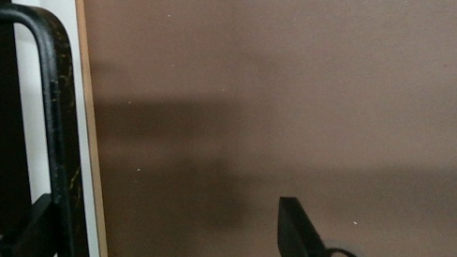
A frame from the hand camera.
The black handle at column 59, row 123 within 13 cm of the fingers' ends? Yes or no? yes
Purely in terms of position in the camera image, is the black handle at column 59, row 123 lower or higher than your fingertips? higher
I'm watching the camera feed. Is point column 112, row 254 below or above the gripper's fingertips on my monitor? below
